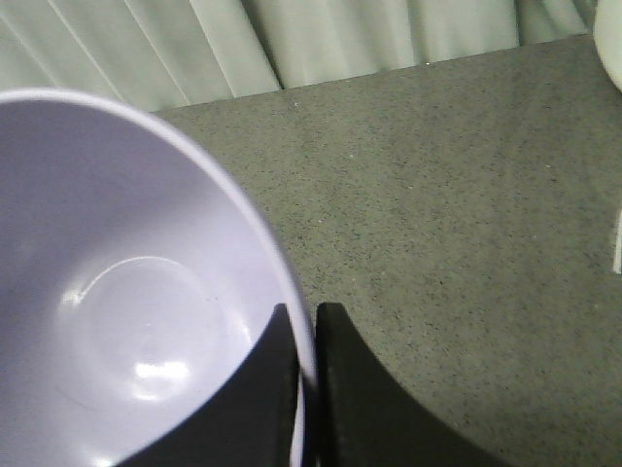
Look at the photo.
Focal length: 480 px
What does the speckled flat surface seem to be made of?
Stone or a stone-like laminate
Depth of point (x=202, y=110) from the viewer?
Maybe 34.1in.
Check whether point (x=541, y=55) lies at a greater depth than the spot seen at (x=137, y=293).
yes
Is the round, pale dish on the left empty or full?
Empty
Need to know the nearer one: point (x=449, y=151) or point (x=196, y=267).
The nearer one is point (x=196, y=267).
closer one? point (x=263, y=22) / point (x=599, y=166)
Looks like point (x=599, y=166).
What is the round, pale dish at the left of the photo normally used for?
It is normally used for holding or serving food.
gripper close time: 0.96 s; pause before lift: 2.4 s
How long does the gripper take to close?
The gripper takes 0.96 s to close.
